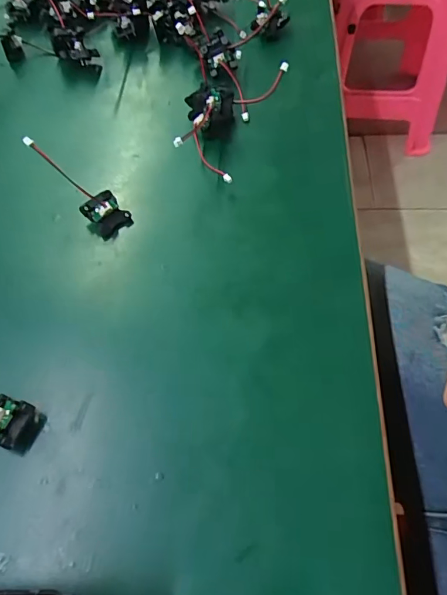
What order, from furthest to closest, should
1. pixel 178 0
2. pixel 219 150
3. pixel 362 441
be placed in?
pixel 178 0, pixel 219 150, pixel 362 441

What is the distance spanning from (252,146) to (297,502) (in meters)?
0.22

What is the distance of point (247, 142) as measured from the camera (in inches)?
11.90

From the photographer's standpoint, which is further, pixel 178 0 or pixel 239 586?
pixel 178 0

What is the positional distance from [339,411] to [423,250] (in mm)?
1052

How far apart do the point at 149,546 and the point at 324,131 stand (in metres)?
0.27

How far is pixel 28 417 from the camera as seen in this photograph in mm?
198

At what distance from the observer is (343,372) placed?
0.21 metres

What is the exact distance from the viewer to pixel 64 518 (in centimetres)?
18.6

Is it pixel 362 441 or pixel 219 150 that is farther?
pixel 219 150

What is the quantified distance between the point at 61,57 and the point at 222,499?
0.32 m

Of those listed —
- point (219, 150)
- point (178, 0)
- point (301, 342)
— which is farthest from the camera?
point (178, 0)

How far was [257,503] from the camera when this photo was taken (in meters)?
0.19

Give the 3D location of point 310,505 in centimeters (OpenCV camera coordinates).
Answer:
(3.7, 8.8, 18.8)

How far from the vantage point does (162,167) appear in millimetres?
288

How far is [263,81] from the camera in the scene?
33.2cm

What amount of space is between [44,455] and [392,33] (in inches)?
61.46

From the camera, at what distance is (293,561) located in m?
0.18

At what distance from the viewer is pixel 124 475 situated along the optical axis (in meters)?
0.19

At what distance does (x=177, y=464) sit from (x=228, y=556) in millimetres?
42

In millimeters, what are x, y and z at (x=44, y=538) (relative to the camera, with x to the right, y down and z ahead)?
(-73, 99, 182)

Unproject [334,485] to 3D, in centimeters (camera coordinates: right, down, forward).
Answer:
(4.8, 8.1, 19.1)

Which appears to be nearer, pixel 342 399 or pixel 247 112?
pixel 342 399
